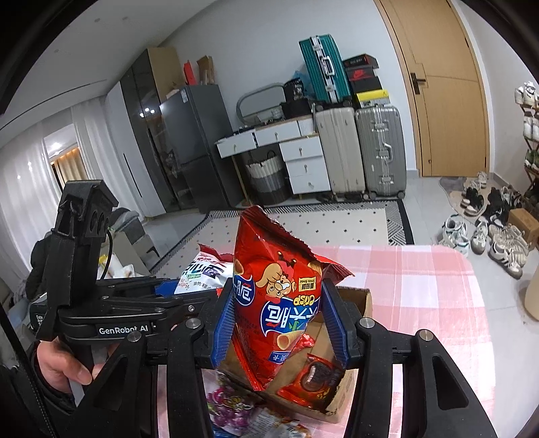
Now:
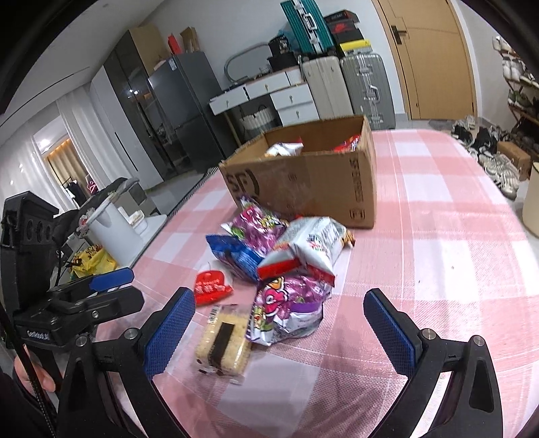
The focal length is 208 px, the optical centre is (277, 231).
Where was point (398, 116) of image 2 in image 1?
[409, 173]
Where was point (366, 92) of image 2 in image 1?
[379, 150]
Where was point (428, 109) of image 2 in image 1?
[440, 165]
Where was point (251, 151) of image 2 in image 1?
hidden
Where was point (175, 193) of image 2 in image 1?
[175, 227]
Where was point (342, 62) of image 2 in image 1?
[357, 115]
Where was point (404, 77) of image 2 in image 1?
[419, 130]
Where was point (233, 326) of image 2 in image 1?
out of view
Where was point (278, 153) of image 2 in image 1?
hidden
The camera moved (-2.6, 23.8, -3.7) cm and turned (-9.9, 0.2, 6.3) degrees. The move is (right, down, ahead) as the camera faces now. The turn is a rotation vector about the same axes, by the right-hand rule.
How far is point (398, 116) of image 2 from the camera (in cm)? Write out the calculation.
Match in image 1: (409, 173)
Lens distortion: too large to triangulate
Depth ≈ 214.7 cm
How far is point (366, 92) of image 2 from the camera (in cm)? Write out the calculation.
Match in image 1: (379, 150)
Lens distortion: too large to triangulate
Depth ≈ 171.0 cm
